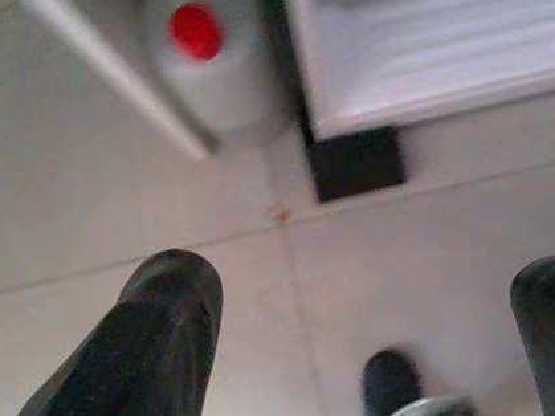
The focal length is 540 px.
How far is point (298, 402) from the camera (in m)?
0.640
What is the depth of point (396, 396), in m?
0.584
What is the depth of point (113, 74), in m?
0.417
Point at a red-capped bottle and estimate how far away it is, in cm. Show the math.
Pixel: (196, 33)
Edge pixels: (154, 61), (262, 30)
Size in pixels = sqrt((262 - 154)**2 + (61 - 30)**2) = 112 px
True size ~ 9.4 cm
Distance from the camera = focal length * true size / size in pixels = 540 * 9.4 / 112 = 45.3 cm
